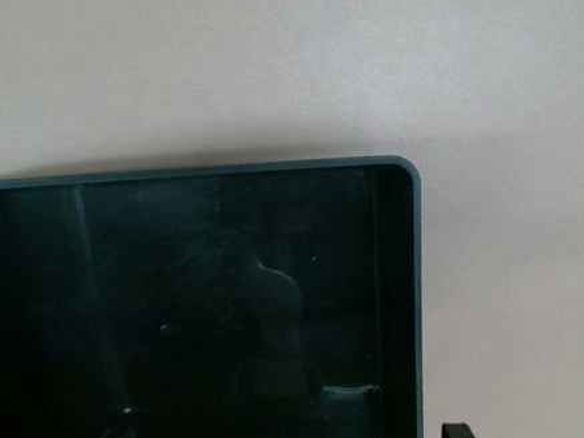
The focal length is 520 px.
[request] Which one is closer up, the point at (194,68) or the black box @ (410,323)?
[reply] The black box @ (410,323).
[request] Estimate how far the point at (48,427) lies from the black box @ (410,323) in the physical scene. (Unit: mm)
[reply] 292 mm.
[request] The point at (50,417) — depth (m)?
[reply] 0.391 m.
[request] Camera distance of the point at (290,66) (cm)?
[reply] 34.0 cm.
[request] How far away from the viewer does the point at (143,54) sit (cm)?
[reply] 34.2 cm.
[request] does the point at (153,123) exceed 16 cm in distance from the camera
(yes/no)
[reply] Yes.
